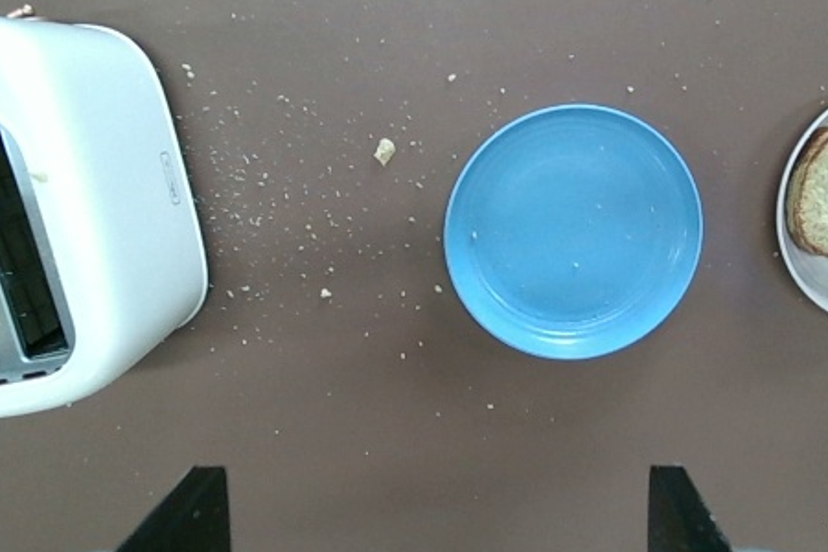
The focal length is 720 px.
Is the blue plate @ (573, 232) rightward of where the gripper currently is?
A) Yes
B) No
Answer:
A
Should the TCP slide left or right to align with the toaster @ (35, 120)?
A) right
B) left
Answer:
B
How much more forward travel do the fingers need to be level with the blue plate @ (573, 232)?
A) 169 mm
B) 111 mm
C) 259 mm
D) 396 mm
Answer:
D
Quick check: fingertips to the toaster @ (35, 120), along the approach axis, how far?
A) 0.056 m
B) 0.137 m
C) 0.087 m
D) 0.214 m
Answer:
D
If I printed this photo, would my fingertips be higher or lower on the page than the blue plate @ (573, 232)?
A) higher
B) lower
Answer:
B
